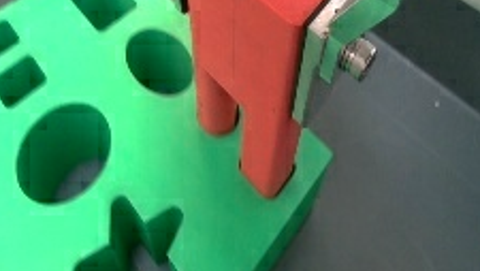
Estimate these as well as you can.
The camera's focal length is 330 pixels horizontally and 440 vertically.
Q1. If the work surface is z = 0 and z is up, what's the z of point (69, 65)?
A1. 49mm

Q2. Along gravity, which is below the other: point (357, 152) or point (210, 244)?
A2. point (357, 152)

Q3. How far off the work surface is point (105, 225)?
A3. 49mm

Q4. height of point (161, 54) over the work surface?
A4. 31mm

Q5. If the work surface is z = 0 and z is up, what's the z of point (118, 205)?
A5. 44mm

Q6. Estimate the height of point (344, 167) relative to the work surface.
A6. 0mm

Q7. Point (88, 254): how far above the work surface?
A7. 49mm

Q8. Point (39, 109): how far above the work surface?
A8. 49mm

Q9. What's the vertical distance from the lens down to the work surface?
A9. 209mm

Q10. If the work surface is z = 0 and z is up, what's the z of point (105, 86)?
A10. 49mm

